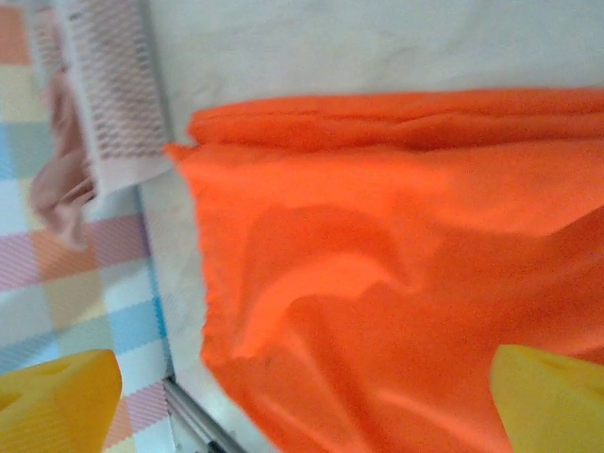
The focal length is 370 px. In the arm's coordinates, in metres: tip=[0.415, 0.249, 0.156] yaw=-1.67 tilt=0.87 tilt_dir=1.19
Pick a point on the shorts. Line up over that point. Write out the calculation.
Shorts: at (377, 264)
Spot straight below the gripper: (499, 261)
Offset right in the picture ≈ -0.074 m
Offset up in the picture ≈ -0.023 m
Picture right, in the arm's axes = (cos(yaw), sin(yaw)) = (cos(-1.67), sin(-1.67)) = (-0.099, -0.995)
Picture up, in the arm's axes = (-sin(yaw), cos(yaw)) = (0.995, -0.099)
Move = offset right × picture right + offset up × picture up = -0.074 × (-0.099, -0.995) + (-0.023) × (0.995, -0.099) = (-0.016, 0.076) m
New position = tip + move = (0.415, 0.249) + (-0.016, 0.076) = (0.399, 0.325) m
Distance to move = √((-0.016)² + 0.076²) = 0.078 m
Lined up before the move (within 0.02 m)? 0.078 ≥ 0.02, so no
